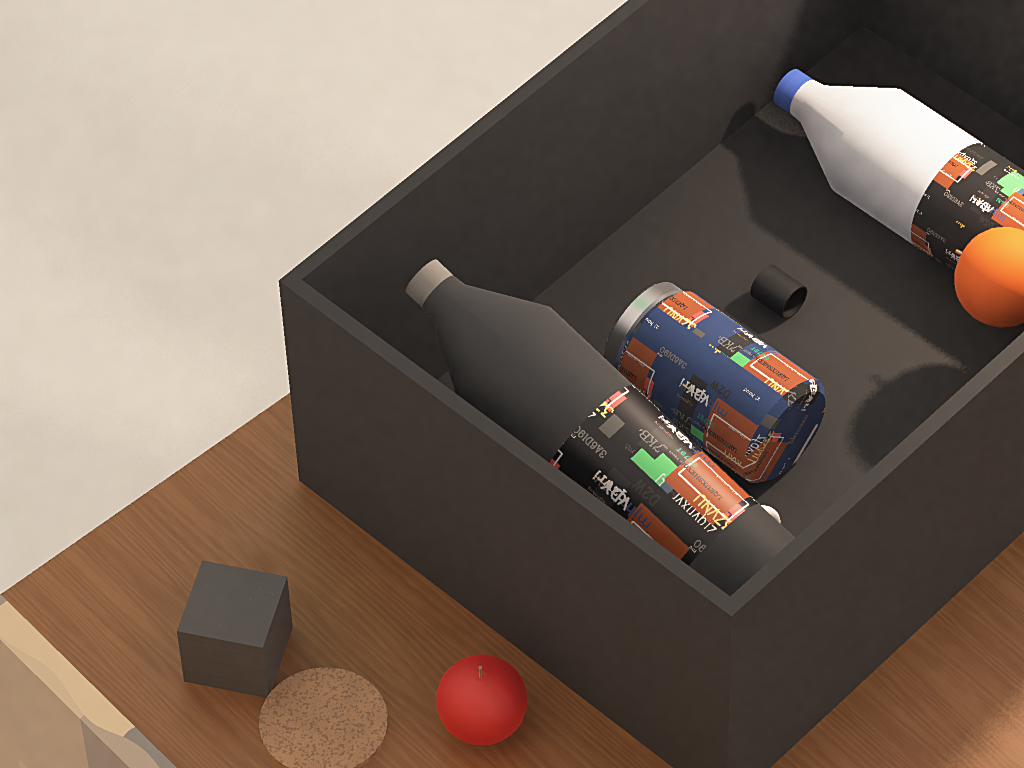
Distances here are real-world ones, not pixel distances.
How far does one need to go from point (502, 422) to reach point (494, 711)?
191 millimetres

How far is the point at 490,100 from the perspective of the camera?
4.477 metres

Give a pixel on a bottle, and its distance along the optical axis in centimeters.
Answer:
[906, 164], 315.2 centimeters

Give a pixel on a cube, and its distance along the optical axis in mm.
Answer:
(235, 629), 2947 mm

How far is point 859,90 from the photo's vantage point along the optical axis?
320.3cm

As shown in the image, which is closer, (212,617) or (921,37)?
(212,617)

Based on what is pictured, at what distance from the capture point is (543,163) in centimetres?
308.7

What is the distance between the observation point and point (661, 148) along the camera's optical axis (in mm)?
3209

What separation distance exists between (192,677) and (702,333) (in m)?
0.423

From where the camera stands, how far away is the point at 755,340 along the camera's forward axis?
306.3 cm

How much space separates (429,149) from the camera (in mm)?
4438

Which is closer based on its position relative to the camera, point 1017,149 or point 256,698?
point 256,698

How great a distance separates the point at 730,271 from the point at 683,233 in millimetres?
49

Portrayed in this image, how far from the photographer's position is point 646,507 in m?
2.870

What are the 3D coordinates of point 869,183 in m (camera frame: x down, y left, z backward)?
(-0.143, -0.256, -3.170)

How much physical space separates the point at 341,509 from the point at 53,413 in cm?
121.3

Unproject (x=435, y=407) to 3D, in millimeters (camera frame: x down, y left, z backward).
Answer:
(15, 50, -2870)

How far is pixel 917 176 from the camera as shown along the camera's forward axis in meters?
3.147

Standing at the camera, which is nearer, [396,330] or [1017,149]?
[396,330]
